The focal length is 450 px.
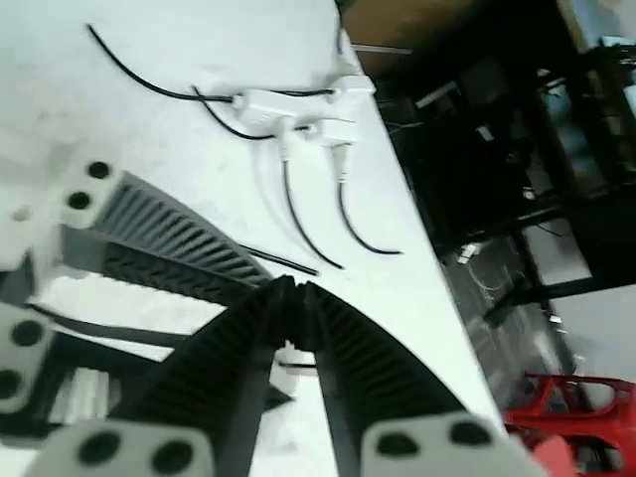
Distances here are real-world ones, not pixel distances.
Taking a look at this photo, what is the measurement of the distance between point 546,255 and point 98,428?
7.431 feet

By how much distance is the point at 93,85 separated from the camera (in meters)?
0.348

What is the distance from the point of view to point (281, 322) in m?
0.119

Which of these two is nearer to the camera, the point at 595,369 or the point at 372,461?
the point at 372,461

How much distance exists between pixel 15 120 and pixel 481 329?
72.01 inches

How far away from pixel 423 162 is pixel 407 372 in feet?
5.430

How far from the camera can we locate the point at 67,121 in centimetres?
32.6

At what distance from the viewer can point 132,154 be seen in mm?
351

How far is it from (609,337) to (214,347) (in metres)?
2.435

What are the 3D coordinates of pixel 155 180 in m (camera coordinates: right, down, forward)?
(-0.123, -0.041, 0.356)

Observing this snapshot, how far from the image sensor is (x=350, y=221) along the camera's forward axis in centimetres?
48.4

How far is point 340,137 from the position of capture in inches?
18.98

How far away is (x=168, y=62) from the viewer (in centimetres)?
39.8

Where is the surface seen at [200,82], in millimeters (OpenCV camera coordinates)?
(-102, -136, 413)

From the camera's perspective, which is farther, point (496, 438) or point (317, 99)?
point (317, 99)

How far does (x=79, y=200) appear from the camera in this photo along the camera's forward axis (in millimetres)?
133

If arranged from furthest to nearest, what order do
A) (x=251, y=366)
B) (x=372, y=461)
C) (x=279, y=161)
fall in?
1. (x=279, y=161)
2. (x=251, y=366)
3. (x=372, y=461)

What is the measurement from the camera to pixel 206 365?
0.320 ft

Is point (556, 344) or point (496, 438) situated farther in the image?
point (556, 344)

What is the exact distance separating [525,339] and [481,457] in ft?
7.238

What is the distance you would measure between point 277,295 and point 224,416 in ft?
0.139

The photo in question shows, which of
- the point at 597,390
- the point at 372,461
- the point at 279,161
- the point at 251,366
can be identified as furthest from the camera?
the point at 597,390

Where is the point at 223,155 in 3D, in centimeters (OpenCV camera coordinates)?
(-8.0, -6.8, 40.4)
